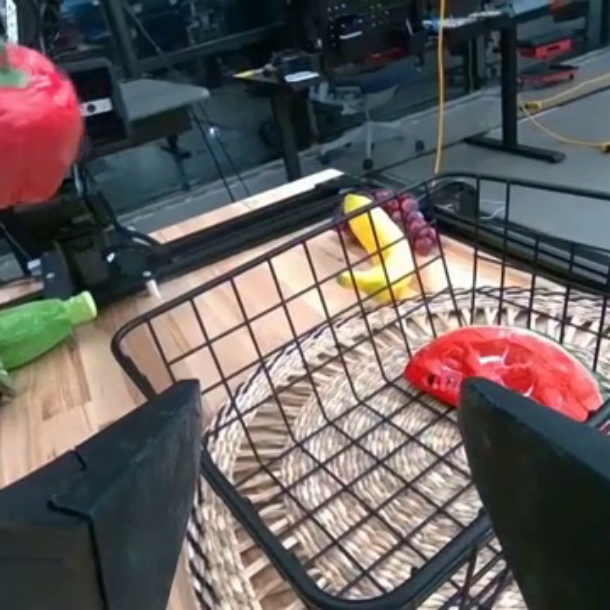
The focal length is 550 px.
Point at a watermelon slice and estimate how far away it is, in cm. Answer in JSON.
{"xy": [507, 354], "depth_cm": 36.3}
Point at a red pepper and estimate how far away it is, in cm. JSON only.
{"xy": [7, 107], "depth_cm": 26.2}
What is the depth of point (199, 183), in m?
3.527
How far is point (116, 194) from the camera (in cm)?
341.6
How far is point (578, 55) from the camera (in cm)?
422.6
